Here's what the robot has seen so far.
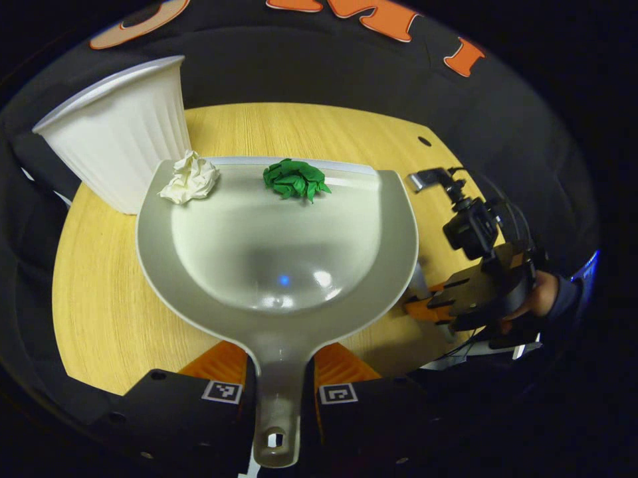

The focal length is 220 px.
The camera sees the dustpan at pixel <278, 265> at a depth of 141mm.
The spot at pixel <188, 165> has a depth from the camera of 129mm.
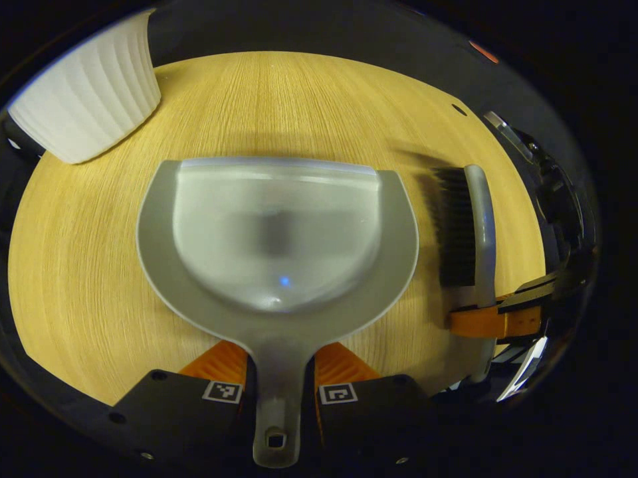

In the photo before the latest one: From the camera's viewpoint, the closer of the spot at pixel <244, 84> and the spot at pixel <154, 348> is the spot at pixel <154, 348>.
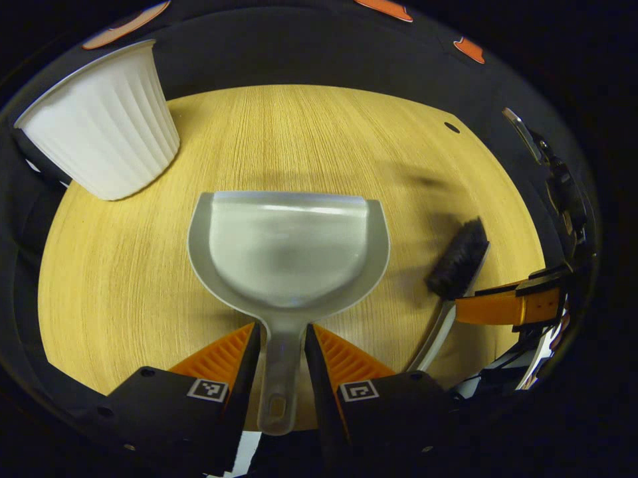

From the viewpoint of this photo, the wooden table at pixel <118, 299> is 136mm away.
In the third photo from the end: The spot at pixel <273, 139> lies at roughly 322mm from the camera.
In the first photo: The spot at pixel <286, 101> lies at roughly 370mm from the camera.
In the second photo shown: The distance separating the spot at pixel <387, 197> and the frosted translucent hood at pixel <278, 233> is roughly 96mm.
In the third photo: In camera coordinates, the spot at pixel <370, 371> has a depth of 87mm.
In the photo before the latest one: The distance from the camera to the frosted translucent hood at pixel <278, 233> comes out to 151mm.
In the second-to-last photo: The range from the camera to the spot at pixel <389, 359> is 156mm.
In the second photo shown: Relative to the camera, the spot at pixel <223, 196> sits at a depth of 145mm.
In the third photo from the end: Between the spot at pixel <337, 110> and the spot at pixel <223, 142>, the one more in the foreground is the spot at pixel <223, 142>.
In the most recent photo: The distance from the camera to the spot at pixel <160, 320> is 141mm.
